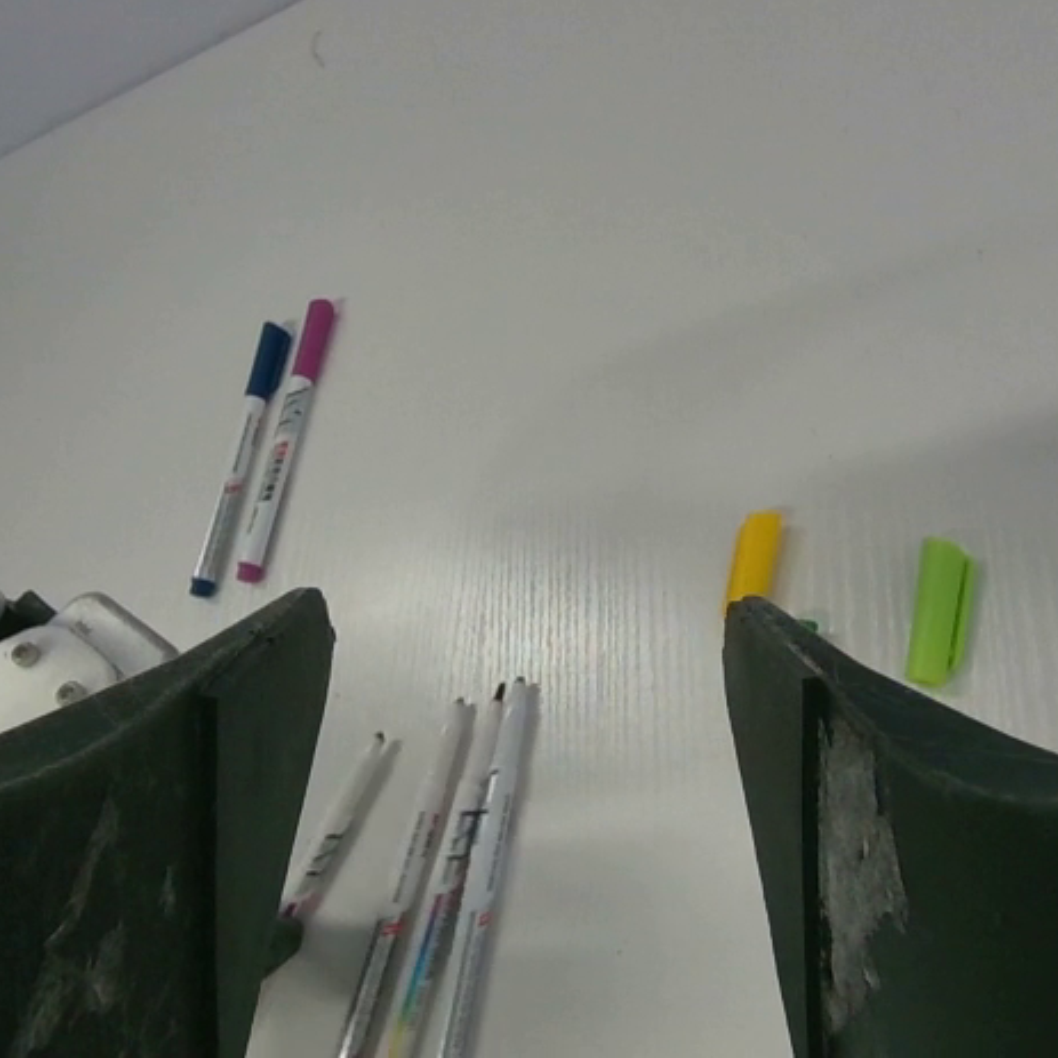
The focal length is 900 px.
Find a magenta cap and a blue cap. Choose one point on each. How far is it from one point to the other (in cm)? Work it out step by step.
Magenta cap: pixel (323, 314), depth ≈ 43.4 cm
Blue cap: pixel (266, 371), depth ≈ 44.0 cm
Gap in the image plane ≈ 4.0 cm
Depth gap = 44.0 - 43.4 = 0.6 cm
Distance = sqrt(gap in the image plane^2 + depth gap^2) = sqrt(4.0^2 + 0.6^2) = 4.0 cm
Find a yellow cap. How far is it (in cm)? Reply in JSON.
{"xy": [759, 542], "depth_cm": 28.7}
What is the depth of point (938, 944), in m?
0.068
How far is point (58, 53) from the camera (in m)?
0.616
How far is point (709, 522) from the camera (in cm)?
30.6
